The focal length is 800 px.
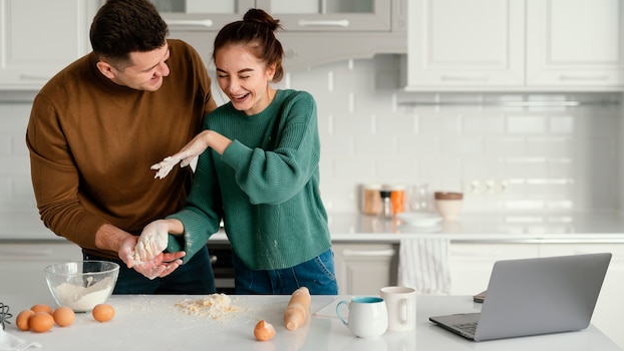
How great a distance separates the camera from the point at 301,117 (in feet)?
7.30

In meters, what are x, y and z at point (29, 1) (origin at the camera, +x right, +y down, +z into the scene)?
(-1.28, -0.79, 3.65)

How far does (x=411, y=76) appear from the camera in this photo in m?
3.71

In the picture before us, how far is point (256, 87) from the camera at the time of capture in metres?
2.20

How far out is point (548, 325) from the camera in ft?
5.98

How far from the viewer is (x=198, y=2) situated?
363 cm

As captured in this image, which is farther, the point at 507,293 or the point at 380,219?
the point at 380,219

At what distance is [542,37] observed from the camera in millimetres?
3719

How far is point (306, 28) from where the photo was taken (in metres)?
3.61

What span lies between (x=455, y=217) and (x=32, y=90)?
2.12 meters

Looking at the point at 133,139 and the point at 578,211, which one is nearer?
the point at 133,139

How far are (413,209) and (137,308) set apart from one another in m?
2.25

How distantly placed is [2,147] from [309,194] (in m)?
2.33

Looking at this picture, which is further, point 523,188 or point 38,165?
point 523,188

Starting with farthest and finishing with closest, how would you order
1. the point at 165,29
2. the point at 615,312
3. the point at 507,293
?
the point at 615,312 > the point at 165,29 > the point at 507,293

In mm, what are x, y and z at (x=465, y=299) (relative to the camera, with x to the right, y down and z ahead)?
(414, 333, 2162)

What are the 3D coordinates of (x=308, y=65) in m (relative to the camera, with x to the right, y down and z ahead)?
(-0.02, -0.50, 3.63)

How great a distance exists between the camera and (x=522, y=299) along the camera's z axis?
1769mm

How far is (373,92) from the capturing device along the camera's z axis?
4070mm

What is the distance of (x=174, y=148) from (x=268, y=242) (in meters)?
0.45

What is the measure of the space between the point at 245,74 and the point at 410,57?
1.66m

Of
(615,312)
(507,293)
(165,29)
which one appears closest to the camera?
(507,293)

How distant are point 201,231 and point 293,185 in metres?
0.32
